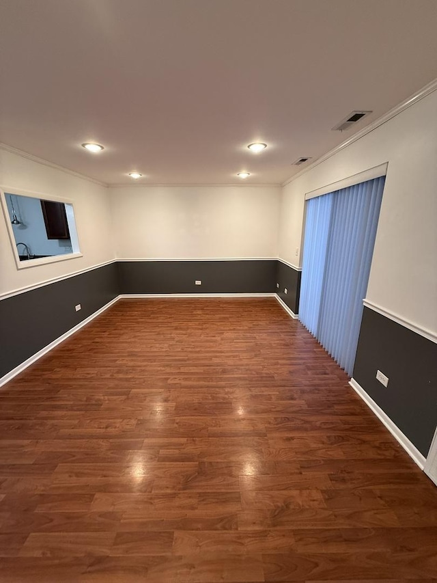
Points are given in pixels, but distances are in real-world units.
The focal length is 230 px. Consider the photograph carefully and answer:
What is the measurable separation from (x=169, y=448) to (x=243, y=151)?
10.2 ft

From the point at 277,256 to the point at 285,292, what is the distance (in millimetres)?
985

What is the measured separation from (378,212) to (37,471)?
339 cm

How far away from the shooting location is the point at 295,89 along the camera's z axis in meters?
1.53

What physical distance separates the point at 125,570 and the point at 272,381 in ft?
5.82

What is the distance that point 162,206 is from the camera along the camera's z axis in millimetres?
5043

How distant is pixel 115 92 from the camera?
60.6 inches

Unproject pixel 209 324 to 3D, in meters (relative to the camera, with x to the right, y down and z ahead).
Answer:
(-0.16, 0.58, 4.00)

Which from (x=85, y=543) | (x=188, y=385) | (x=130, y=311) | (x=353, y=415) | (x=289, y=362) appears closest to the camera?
(x=85, y=543)

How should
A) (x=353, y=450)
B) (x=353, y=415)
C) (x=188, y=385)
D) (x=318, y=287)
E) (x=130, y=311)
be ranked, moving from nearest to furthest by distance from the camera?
(x=353, y=450) < (x=353, y=415) < (x=188, y=385) < (x=318, y=287) < (x=130, y=311)

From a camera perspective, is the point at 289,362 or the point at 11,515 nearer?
the point at 11,515

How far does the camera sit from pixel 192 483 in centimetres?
150

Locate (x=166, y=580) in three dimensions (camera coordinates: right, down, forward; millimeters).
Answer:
(-245, 1356, 1085)

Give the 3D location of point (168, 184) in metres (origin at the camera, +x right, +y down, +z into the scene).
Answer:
(-1.04, -2.25, 4.85)

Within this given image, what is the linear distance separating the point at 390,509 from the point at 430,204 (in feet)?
6.29

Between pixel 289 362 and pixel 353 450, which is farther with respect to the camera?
pixel 289 362

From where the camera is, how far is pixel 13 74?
1.34 meters

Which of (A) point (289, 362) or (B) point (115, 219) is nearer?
(A) point (289, 362)

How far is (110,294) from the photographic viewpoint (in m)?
5.10

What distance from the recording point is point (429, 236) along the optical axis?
5.06 ft

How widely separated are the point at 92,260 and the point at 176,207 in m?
2.04

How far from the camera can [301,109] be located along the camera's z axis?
178cm

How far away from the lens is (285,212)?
189 inches
